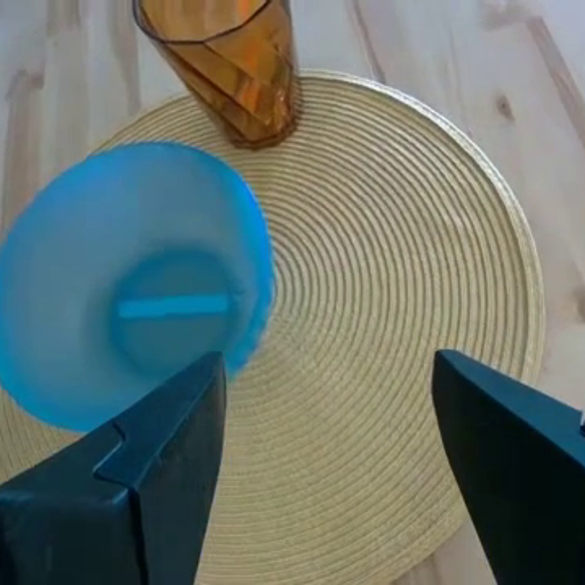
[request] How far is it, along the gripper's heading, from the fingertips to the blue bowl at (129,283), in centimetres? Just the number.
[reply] 24.2
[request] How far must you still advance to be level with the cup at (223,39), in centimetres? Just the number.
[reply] 20.8
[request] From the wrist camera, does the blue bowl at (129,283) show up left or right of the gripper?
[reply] left
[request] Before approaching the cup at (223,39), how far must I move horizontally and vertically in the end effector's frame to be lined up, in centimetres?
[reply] left by 4.7, up by 8.1
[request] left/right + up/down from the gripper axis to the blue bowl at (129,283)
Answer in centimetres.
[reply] left by 12.1, down by 6.7
